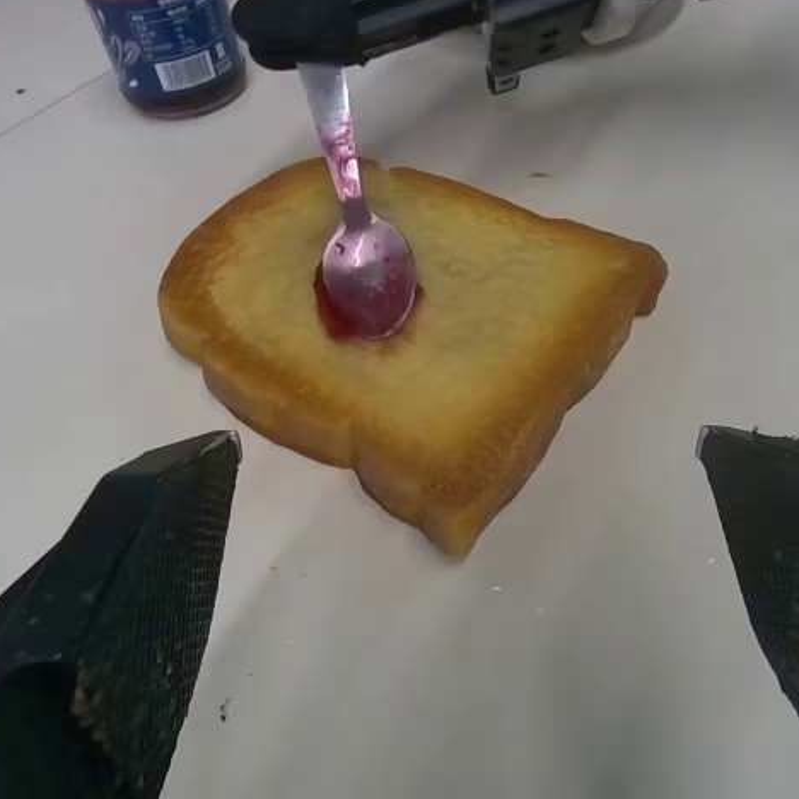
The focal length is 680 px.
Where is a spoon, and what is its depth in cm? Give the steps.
Position in the image: (369, 268)
Edges: (339, 67), (378, 337)
Size in the image = sqrt((378 - 339)^2 + (337 - 67)^2) = 273 px
Physical size: about 7.9 cm
Distance = focal length * physical size / size in the image = 680 * 7.9 / 273 = 19.7 cm
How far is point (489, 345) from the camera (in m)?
0.186
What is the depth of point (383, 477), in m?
0.168
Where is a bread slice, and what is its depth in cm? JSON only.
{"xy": [444, 410], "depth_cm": 17.3}
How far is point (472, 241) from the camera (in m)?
0.213
